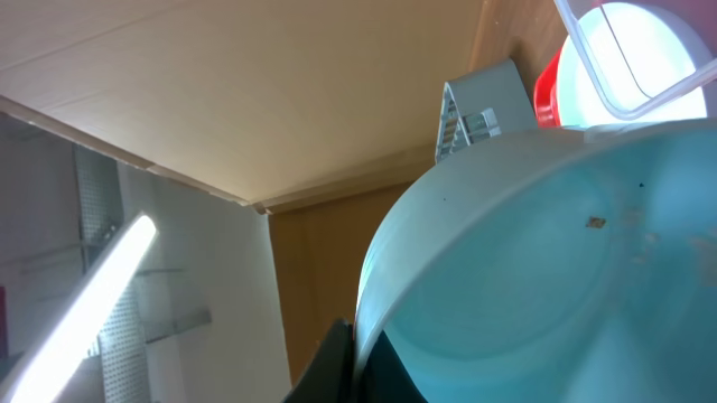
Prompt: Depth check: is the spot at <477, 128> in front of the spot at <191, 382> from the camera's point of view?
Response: yes

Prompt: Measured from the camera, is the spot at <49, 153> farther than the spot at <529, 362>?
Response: yes

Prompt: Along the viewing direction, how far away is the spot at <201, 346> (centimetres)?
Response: 272

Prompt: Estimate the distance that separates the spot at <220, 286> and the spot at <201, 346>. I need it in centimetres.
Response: 46

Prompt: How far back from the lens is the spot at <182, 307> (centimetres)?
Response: 279

